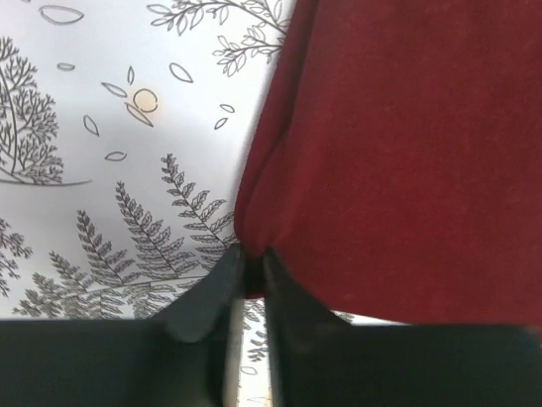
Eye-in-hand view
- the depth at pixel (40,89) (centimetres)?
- about 11.4cm
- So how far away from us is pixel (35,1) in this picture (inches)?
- about 4.1in
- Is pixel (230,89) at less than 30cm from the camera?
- yes
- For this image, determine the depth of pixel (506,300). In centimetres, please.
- about 18.2cm
